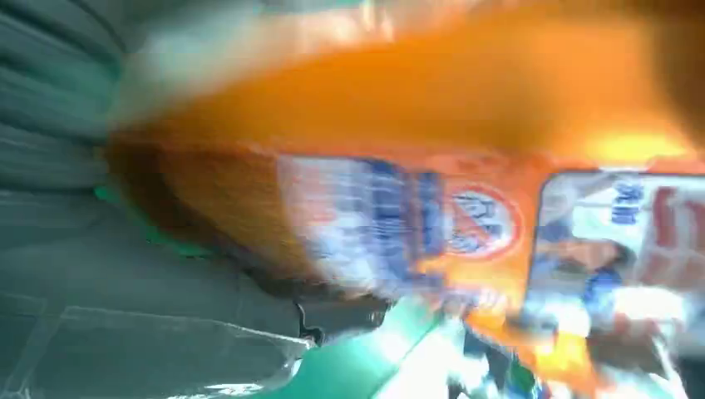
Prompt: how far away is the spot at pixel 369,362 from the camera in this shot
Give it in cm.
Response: About 57.1 centimeters

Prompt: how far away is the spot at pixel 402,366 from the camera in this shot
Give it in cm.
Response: About 66.8 centimeters

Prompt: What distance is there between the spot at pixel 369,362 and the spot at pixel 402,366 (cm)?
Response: About 12.8 centimeters

